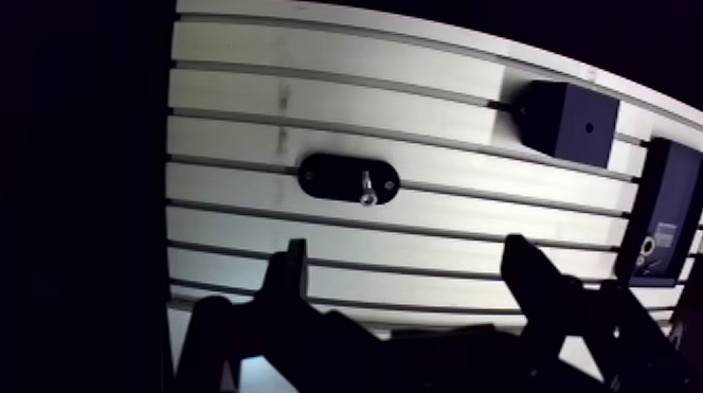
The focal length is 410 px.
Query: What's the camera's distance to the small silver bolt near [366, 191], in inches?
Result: ~14.9 inches
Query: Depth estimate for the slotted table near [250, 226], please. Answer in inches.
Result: ~17.0 inches
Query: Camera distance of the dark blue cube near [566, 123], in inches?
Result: ~13.7 inches
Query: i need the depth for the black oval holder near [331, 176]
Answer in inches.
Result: ~16.0 inches
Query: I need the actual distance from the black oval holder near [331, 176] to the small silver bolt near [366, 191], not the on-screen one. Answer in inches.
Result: ~1.9 inches
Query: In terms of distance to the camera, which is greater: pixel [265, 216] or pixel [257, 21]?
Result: pixel [265, 216]
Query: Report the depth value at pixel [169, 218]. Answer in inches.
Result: ~16.6 inches
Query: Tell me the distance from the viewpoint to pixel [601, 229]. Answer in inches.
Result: ~18.3 inches
